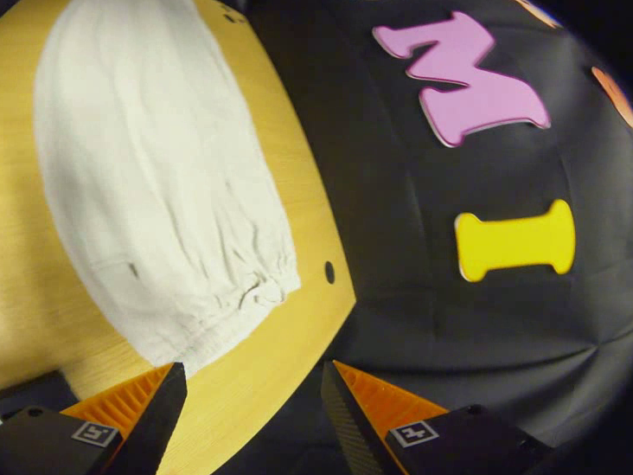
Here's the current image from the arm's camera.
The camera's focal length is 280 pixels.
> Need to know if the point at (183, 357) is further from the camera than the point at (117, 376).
yes
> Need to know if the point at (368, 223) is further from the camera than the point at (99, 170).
yes
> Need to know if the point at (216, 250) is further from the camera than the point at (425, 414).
yes
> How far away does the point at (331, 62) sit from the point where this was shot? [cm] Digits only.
55.9
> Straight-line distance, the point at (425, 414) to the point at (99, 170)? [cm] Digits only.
27.4
